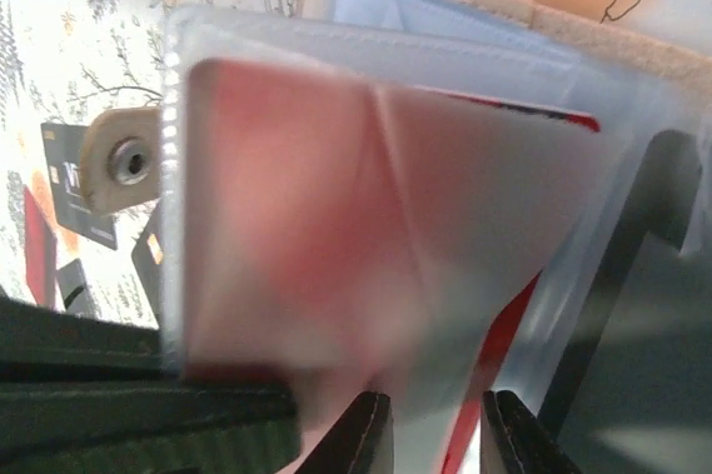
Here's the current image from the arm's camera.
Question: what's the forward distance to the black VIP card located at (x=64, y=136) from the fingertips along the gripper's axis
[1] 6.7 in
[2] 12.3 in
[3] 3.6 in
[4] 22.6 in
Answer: 1

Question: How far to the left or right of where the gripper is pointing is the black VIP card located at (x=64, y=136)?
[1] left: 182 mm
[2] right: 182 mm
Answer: 1

